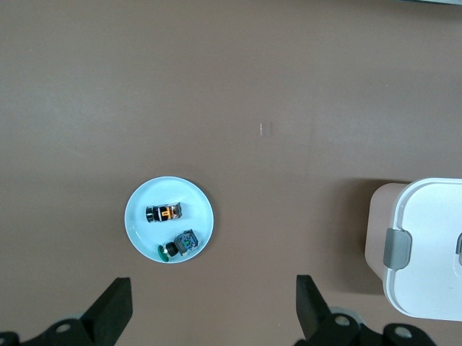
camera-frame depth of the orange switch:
56.6 cm
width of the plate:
18.9 cm
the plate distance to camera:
59.9 cm
